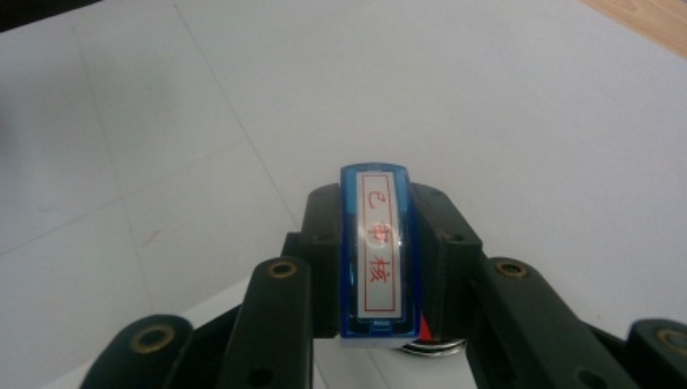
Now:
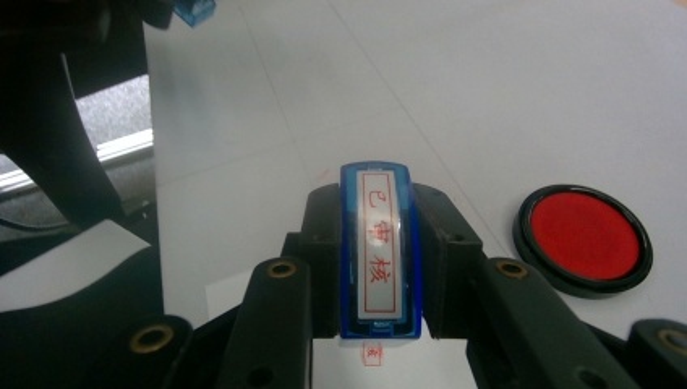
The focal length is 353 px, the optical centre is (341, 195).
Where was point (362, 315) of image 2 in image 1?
moved
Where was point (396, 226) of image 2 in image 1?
moved
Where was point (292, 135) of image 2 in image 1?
[120, 189]
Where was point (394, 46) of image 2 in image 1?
[246, 60]
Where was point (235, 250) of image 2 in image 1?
[36, 353]
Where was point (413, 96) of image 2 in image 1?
[262, 122]
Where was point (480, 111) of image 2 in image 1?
[334, 133]
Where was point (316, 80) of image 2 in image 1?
[155, 113]
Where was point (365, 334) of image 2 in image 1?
on the gripper
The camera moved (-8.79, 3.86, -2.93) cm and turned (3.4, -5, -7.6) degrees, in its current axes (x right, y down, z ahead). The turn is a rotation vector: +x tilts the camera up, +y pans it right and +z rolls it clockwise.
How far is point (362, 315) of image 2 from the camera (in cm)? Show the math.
Same point in image 1: it moved, so can't triangulate
Depth ≈ 7.7 cm
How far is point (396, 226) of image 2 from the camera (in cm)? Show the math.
Same point in image 1: it moved, so can't triangulate
Depth ≈ 8.2 cm
